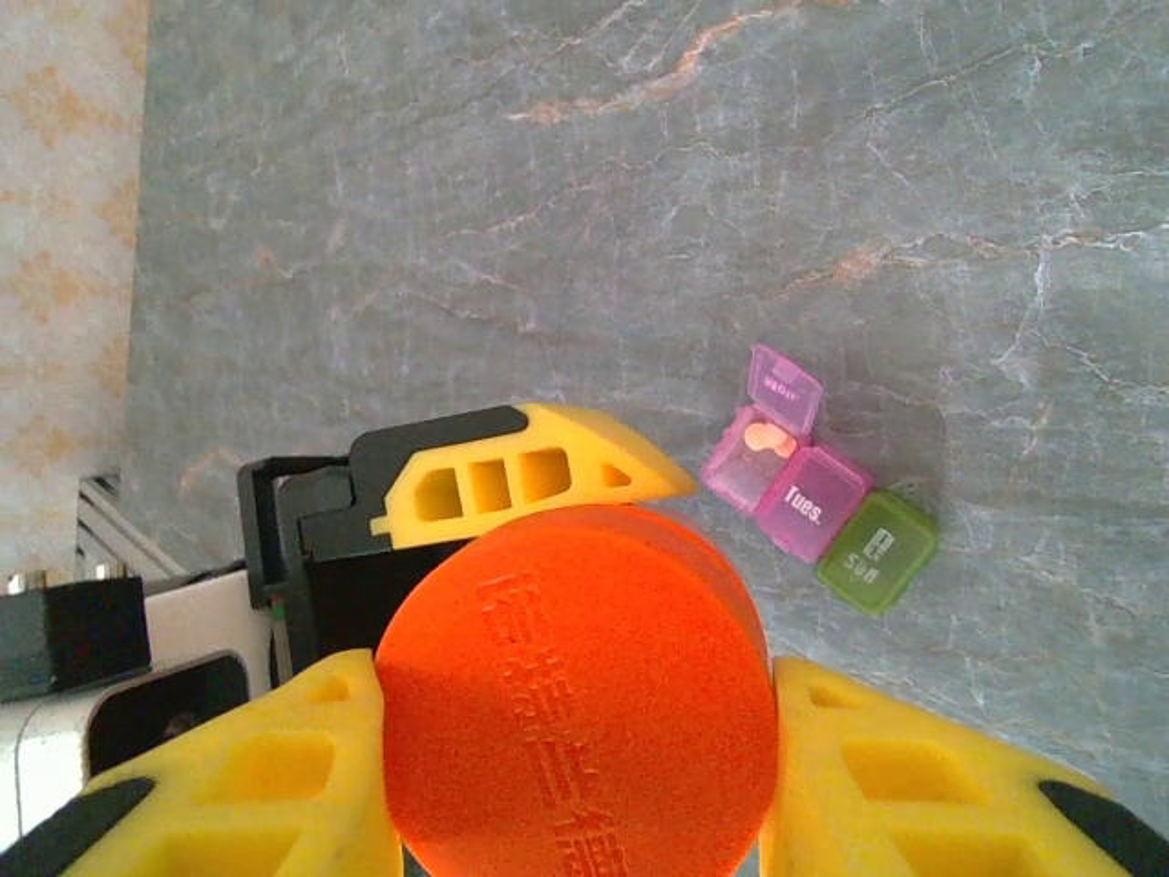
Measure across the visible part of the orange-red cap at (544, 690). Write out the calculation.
Actual span ≈ 4.4 cm
Opposite edges: (382, 690), (775, 690)
Span in pixels = 775 - 382 = 393 px
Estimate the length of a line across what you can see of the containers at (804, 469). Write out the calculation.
Actual span ≈ 8.7 cm
Opposite edges: (738, 413), (921, 568)
Span in pixels = √((921 - 738)² + (568 - 413)²) = 240 px
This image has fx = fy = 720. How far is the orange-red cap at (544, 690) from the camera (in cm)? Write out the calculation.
Distance = focal length · actual span / span in pixels = 720 · 4.4 / 393 = 8.1 cm
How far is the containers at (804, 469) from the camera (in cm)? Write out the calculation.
Distance = focal length · actual span / span in pixels = 720 · 8.7 / 240 = 26.1 cm
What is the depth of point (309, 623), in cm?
15.4
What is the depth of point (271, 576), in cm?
16.1
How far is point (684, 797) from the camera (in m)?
0.08
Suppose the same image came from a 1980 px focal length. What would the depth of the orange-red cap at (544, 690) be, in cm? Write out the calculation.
Distance = focal length · actual span / span in pixels = 1980 · 4.4 / 393 = 22.2 cm
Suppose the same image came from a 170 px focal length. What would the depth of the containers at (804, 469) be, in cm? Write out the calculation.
Distance = focal length · actual span / span in pixels = 170 · 8.7 / 240 = 6.2 cm
